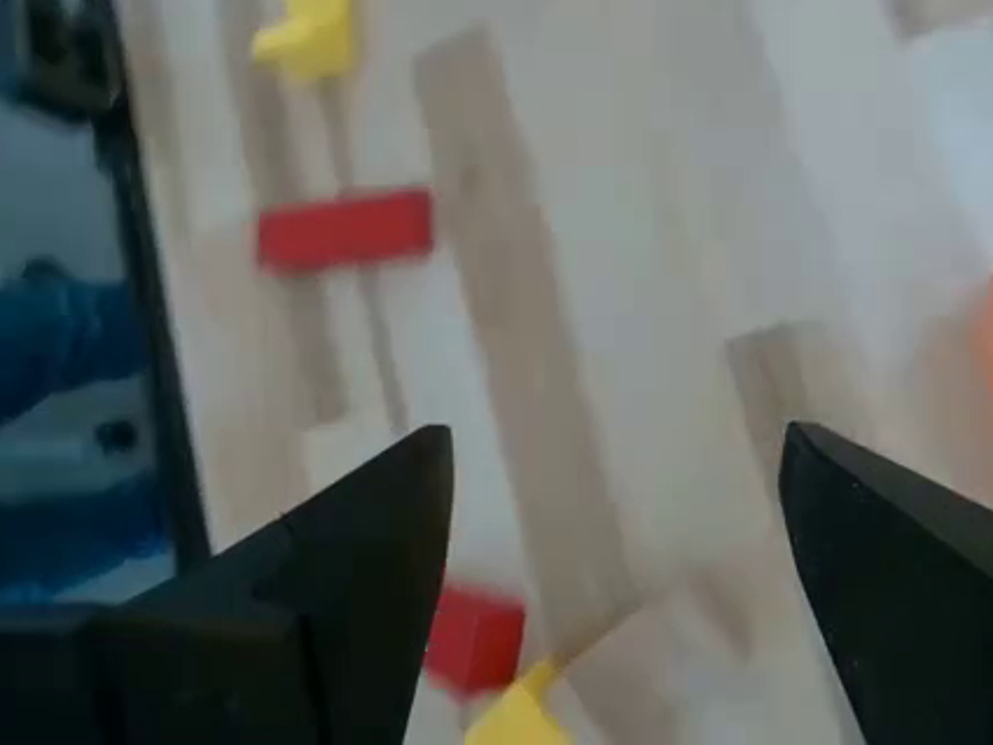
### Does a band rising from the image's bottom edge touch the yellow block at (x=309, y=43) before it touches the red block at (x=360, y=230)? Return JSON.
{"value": "no"}

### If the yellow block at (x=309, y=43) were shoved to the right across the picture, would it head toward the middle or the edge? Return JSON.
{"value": "the middle"}

